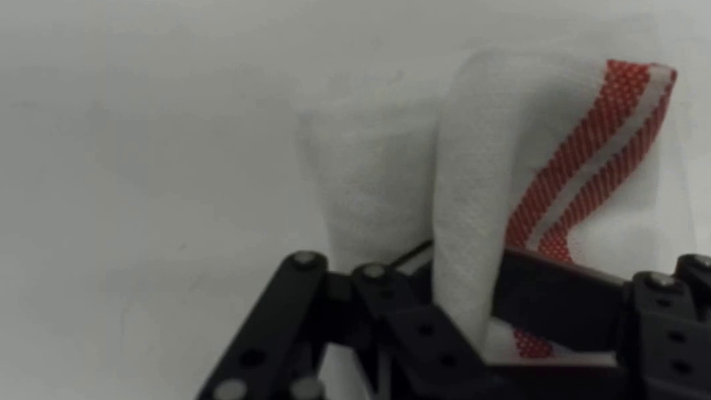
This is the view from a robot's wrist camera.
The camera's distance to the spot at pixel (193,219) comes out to 174 millimetres.
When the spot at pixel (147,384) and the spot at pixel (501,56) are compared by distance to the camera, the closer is the spot at pixel (501,56).
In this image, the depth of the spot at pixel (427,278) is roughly 140 millimetres.
